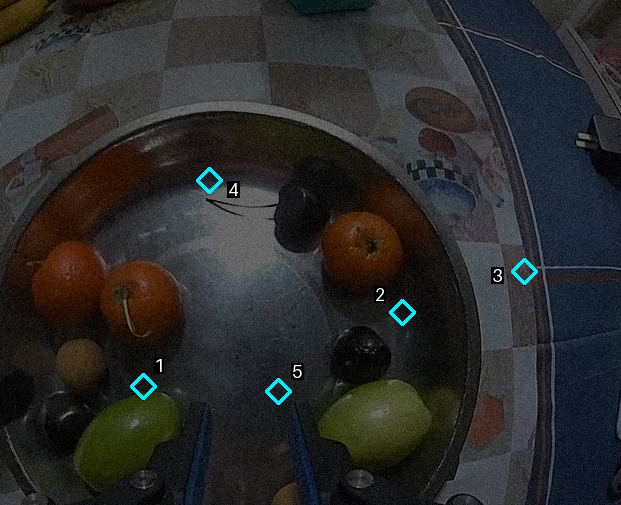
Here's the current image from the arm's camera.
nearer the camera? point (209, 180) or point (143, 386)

point (143, 386)

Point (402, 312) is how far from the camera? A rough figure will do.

approximately 7 inches

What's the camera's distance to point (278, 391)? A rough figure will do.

approximately 6 inches

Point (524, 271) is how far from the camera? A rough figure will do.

approximately 8 inches

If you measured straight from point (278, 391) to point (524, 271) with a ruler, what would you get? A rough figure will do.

approximately 7 inches

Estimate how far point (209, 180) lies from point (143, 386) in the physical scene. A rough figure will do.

approximately 4 inches

